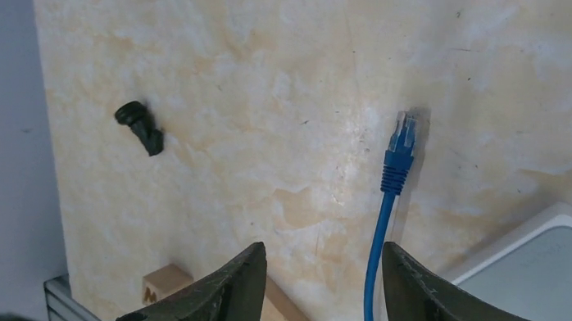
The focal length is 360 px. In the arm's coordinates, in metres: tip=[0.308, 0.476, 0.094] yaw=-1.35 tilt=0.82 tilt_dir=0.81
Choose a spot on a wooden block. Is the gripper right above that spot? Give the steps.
Wooden block: pixel (168, 278)
Going straight down, the gripper lands at: (379, 217)
Error right in the picture: about -0.195 m
Error up in the picture: about -0.082 m
Picture right, in the arm's axes = (cos(yaw), sin(yaw)) = (cos(-1.35), sin(-1.35)) = (0.219, -0.976)
Picture up, in the arm's axes = (-sin(yaw), cos(yaw)) = (0.976, 0.219)
Move = error right * picture right + error up * picture up = -0.195 * (0.219, -0.976) + (-0.082) * (0.976, 0.219) = (-0.123, 0.172) m
New position = tip + move = (0.308, 0.476) + (-0.123, 0.172) = (0.185, 0.648) m
Length of the move = sqrt((-0.123)^2 + 0.172^2) = 0.211 m
Lined up (within 0.02 m)? 0.211 >= 0.02, so no
